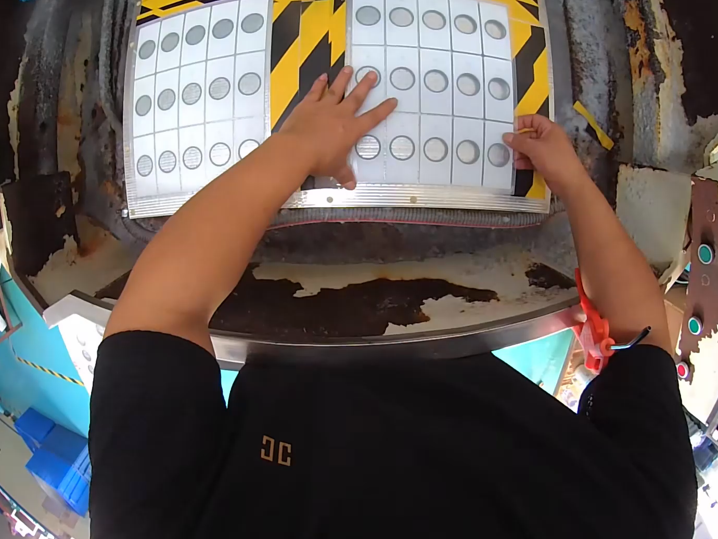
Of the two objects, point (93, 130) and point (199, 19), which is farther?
point (93, 130)

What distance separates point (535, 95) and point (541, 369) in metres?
1.535

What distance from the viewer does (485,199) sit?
43.5cm

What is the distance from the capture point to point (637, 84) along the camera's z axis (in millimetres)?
370

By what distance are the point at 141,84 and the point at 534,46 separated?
0.607m

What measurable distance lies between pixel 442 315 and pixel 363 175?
220mm

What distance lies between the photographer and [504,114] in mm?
382

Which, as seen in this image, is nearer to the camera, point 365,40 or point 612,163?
point 365,40

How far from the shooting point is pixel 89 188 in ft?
1.824

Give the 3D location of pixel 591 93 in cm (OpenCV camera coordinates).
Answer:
(54.8, -41.3, 52.4)

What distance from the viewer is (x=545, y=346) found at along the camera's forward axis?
1.414m

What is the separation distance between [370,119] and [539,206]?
0.951ft

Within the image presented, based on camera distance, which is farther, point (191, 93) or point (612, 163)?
point (612, 163)

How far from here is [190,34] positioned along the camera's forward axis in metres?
0.332

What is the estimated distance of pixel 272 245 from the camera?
2.136 feet

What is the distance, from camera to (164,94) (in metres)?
0.362

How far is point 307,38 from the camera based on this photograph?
350 millimetres

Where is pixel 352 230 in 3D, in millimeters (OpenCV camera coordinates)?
(-13, -77, 635)

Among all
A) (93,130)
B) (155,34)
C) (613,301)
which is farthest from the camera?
(93,130)

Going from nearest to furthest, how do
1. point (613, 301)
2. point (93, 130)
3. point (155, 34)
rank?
point (613, 301) < point (155, 34) < point (93, 130)

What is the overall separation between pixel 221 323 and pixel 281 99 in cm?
31.5

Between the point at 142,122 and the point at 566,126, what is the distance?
2.754ft

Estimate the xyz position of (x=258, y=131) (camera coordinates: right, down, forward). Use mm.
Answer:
(-137, -186, 393)
